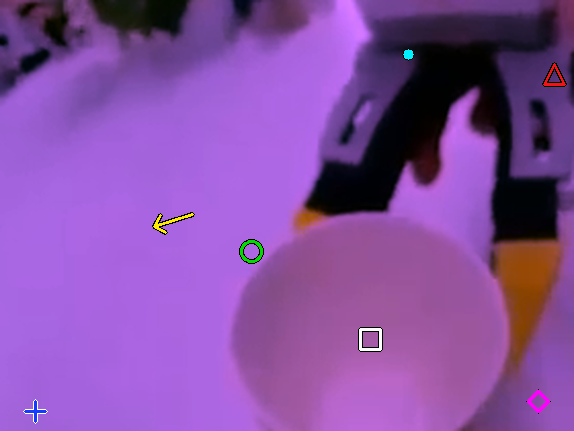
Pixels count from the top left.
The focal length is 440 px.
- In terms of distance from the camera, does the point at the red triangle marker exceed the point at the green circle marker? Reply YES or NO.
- NO
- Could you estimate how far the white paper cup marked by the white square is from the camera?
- ~133 millimeters
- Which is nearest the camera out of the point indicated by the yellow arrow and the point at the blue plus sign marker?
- the point at the blue plus sign marker
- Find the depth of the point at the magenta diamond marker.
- ~176 millimeters
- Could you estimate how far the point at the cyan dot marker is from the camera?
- ~169 millimeters
